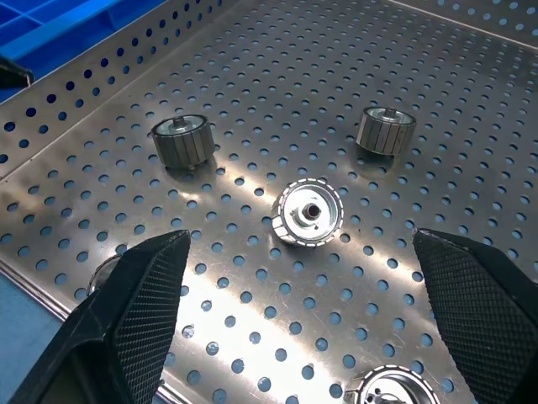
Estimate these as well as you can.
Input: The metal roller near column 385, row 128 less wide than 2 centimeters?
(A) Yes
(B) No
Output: B
